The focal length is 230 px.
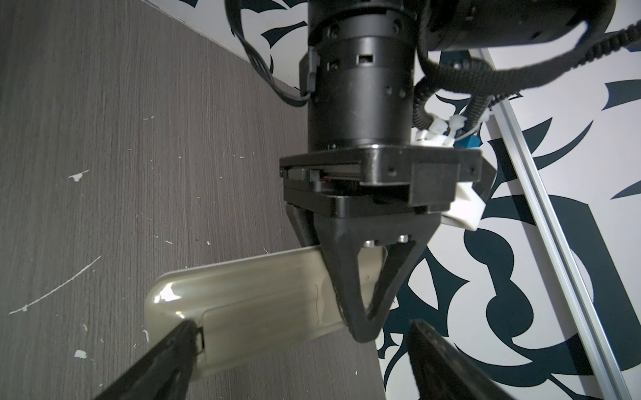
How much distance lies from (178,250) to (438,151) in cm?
35.9

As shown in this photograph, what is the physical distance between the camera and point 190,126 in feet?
1.275

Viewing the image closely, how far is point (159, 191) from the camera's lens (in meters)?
0.326

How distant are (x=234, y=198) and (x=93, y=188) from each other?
195 mm

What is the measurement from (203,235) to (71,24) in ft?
1.094

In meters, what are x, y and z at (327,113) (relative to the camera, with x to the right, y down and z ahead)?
(0.003, -0.039, 0.111)

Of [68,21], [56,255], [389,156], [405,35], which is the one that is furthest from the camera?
[68,21]

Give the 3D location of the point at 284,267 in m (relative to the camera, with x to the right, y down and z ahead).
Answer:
(-0.019, 0.033, 0.116)

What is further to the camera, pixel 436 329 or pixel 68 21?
pixel 436 329

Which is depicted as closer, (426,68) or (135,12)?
(426,68)

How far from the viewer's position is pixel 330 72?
0.109 m

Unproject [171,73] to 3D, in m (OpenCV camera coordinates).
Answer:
(-0.265, -0.210, 0.387)

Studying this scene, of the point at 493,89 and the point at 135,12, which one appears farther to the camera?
the point at 135,12

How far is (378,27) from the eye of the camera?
101 millimetres

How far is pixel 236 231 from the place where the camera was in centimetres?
40.3

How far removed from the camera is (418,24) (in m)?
0.112

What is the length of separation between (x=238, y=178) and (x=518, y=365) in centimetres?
66.2

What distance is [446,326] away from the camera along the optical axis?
0.566 meters

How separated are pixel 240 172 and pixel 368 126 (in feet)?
1.259

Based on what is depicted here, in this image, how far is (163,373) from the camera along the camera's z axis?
0.222 ft

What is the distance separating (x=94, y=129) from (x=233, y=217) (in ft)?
0.727

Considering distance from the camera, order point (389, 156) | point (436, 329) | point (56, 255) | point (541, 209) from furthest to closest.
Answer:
1. point (436, 329)
2. point (541, 209)
3. point (56, 255)
4. point (389, 156)

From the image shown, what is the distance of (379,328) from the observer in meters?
0.135
